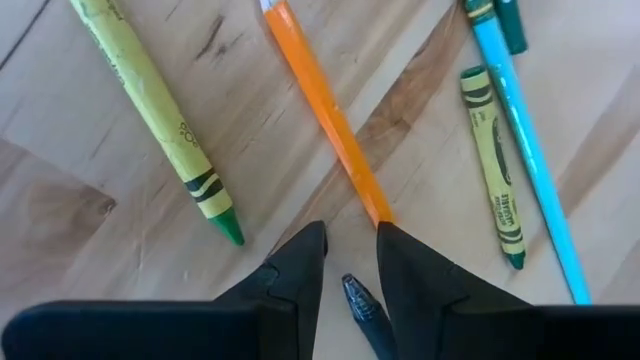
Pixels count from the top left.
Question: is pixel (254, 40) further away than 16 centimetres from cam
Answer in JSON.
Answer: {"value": false}

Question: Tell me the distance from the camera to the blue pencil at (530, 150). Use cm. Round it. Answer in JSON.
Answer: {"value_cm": 11}

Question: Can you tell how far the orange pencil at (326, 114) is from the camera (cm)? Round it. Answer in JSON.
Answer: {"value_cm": 9}

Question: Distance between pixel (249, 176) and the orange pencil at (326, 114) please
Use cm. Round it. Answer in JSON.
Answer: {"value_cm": 3}

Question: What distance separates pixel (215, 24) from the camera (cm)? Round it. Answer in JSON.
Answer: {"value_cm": 8}

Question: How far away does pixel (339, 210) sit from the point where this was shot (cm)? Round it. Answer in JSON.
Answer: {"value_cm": 10}

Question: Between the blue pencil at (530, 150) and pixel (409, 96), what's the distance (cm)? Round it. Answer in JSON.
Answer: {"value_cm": 5}

